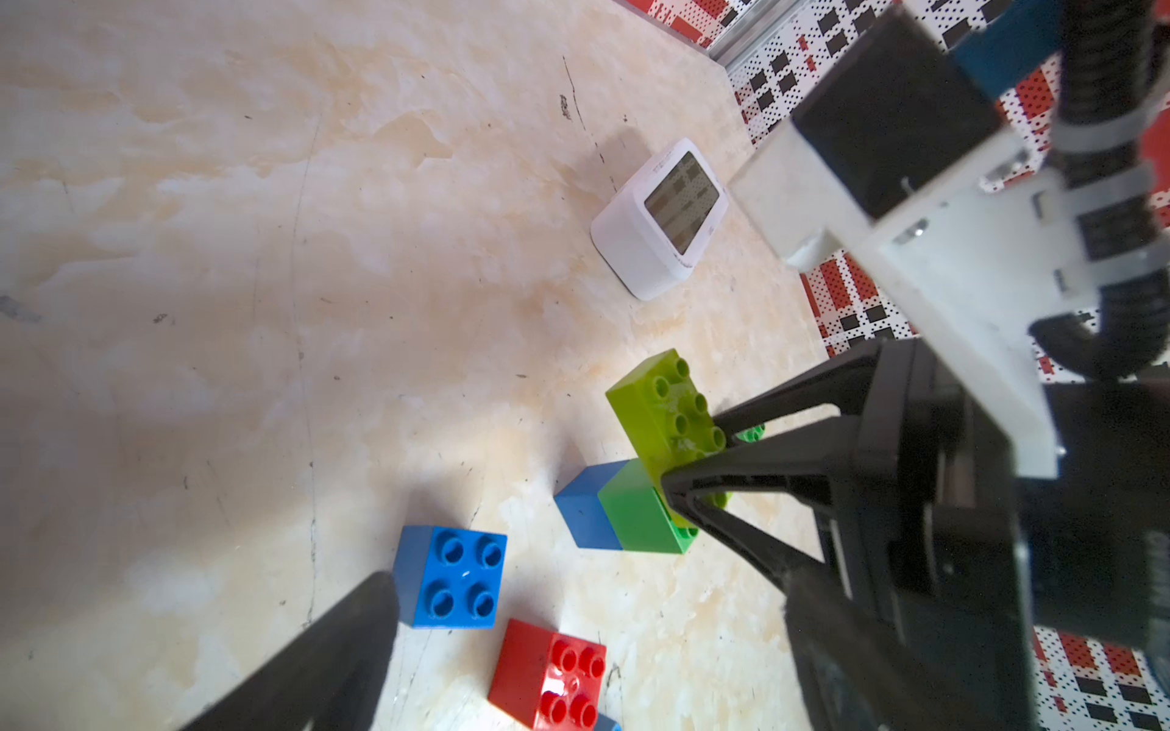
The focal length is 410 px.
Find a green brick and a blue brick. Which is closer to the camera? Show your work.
Green brick: pixel (635, 511), depth: about 19.1 cm
Blue brick: pixel (448, 561), depth: about 15.1 cm
Comparison: 15.1 < 19.1
Closer to the camera: blue brick
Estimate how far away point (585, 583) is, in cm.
23.3
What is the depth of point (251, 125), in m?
0.184
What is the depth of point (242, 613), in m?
0.142
